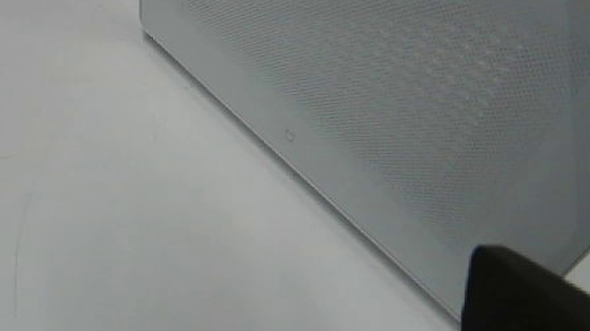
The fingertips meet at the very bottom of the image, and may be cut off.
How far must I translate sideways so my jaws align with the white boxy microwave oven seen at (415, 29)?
Right 10.1 centimeters
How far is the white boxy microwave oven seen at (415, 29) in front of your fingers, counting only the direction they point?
20.9 centimeters
